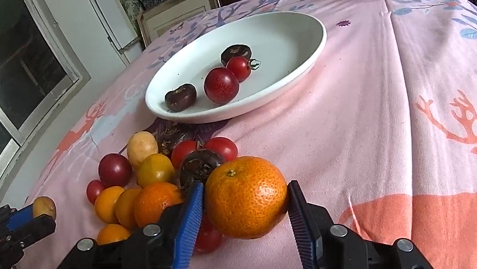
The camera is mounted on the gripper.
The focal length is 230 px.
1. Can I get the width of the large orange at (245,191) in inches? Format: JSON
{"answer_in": 1.6}
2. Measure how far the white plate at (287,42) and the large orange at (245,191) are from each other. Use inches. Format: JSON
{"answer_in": 10.5}
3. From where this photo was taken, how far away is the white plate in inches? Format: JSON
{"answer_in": 12.5}
